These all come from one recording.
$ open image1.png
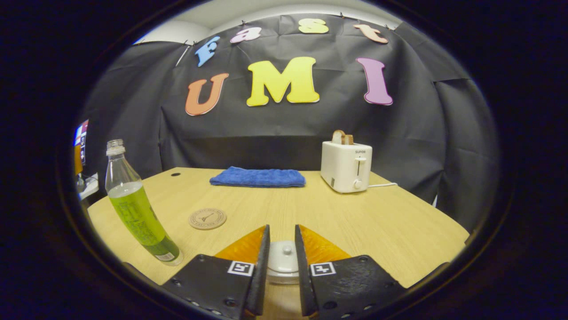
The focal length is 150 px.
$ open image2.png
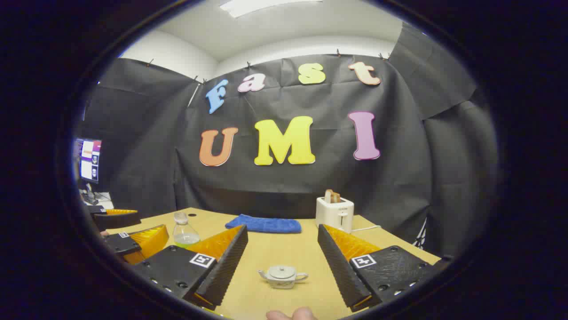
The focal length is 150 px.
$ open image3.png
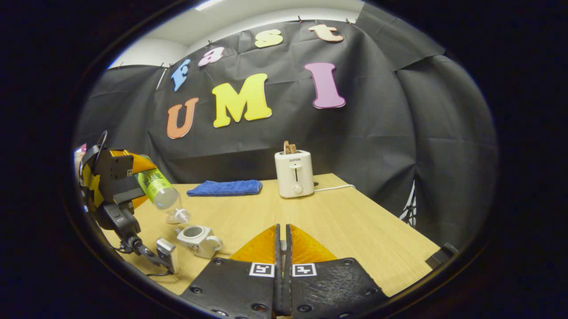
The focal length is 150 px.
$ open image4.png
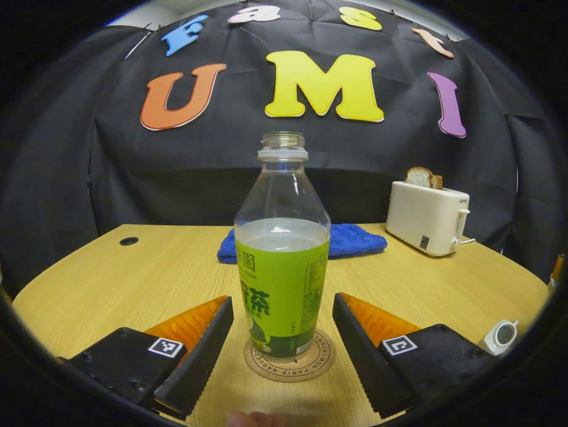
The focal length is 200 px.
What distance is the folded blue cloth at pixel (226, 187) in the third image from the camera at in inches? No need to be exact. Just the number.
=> 26
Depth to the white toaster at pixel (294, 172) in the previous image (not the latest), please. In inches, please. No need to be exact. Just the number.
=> 19
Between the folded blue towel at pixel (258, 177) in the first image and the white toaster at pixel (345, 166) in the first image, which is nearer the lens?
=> white toaster
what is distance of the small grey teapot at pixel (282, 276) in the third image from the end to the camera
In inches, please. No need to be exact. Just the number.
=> 9
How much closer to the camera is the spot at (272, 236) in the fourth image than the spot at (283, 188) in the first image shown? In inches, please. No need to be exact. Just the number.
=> 16
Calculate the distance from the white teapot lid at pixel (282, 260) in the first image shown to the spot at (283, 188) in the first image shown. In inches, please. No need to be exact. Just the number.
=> 15
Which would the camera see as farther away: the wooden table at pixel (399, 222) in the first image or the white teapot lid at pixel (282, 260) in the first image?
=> wooden table
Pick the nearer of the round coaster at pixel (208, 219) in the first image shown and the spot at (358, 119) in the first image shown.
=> round coaster at pixel (208, 219) in the first image shown
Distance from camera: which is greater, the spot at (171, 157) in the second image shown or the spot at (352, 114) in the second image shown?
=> spot at (171, 157) in the second image shown
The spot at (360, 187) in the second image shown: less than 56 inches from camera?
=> yes
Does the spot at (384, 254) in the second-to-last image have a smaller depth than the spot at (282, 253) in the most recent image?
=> no
